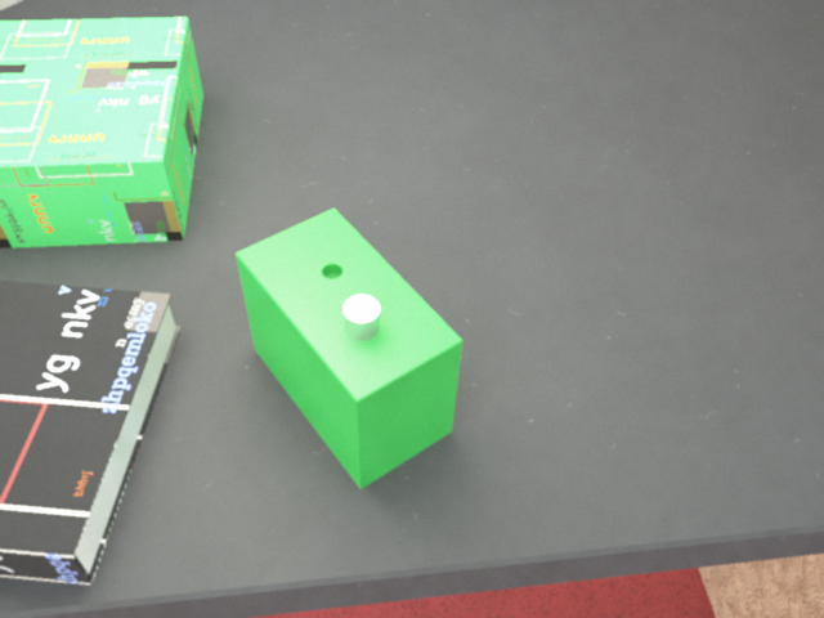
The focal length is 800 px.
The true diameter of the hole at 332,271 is 0.9 cm.
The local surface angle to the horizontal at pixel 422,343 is 0°.
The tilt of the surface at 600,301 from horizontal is 0°.
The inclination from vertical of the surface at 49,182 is 0°.
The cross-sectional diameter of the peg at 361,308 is 1.4 cm.
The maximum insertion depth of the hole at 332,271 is 0.6 cm.
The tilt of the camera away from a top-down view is 40°.
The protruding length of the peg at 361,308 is 1.1 cm.
